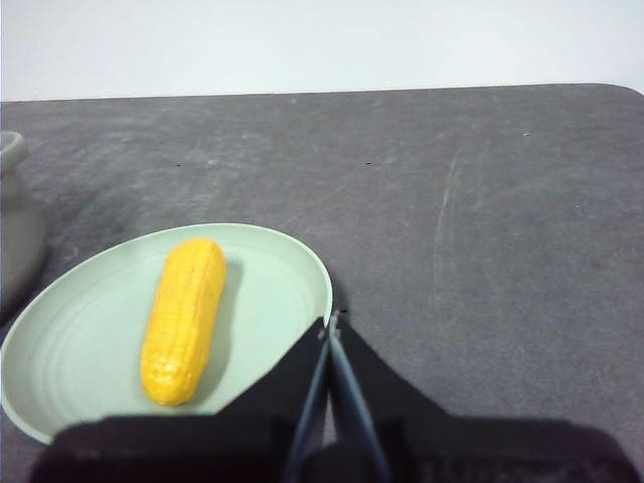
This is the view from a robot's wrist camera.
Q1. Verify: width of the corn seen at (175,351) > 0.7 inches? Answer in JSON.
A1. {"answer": true}

